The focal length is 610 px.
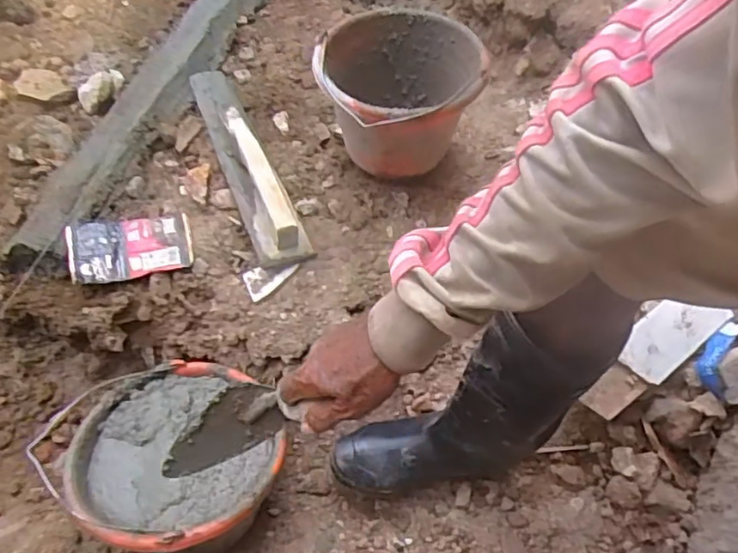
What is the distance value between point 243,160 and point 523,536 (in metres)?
0.658

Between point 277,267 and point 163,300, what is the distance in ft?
0.550

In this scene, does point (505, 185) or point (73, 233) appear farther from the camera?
point (73, 233)

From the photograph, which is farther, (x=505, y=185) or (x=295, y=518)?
(x=295, y=518)

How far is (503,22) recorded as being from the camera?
4.192 feet

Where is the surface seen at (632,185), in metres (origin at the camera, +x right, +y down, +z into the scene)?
(0.158, -0.054, 0.365)

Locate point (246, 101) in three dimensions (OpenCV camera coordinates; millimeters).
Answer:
(-205, -292, 1016)

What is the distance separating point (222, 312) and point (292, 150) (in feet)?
0.953

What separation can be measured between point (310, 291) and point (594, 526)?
0.494 m

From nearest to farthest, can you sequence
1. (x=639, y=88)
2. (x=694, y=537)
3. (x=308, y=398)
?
(x=639, y=88) < (x=308, y=398) < (x=694, y=537)

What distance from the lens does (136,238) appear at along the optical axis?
875 mm

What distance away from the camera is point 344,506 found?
838 millimetres

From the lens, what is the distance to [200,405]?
2.542 feet

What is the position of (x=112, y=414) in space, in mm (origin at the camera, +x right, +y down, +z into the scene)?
(-324, 174, 765)

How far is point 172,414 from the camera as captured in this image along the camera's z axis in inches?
30.24

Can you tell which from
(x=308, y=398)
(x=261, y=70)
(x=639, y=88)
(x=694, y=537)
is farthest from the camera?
(x=261, y=70)

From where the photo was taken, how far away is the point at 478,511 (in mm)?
827

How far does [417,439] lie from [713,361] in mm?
386

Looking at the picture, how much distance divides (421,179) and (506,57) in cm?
54.0

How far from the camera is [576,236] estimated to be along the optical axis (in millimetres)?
385

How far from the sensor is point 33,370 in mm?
910

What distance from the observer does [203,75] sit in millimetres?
1021

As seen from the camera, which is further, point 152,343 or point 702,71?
point 152,343
